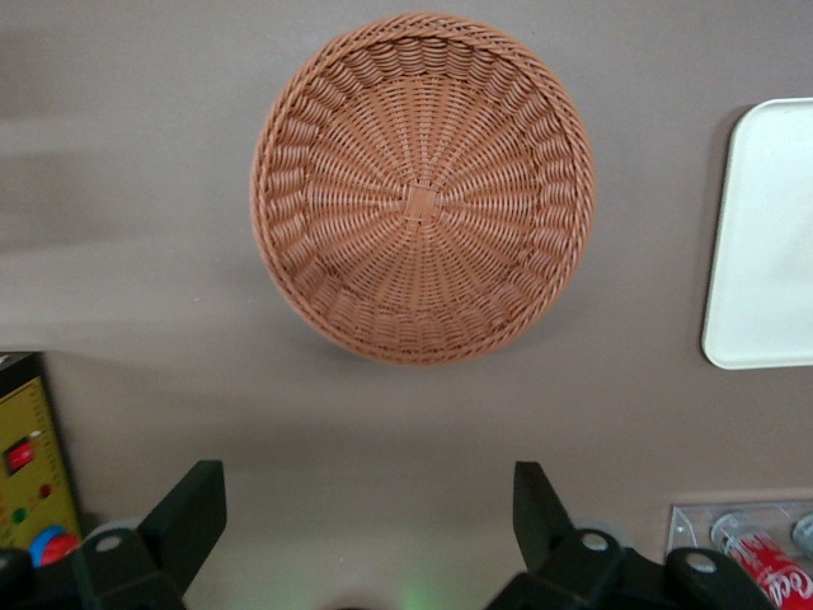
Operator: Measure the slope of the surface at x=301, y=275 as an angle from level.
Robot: Approx. 65 deg.
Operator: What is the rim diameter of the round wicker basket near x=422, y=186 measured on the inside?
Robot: Approx. 0.27 m.
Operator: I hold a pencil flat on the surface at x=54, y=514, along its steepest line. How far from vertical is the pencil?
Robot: Approx. 0 deg.
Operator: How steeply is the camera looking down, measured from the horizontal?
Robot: Approx. 73 deg.
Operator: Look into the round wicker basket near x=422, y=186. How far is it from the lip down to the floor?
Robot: Approx. 0.05 m.
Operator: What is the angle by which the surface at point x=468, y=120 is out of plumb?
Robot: Approx. 89 deg.
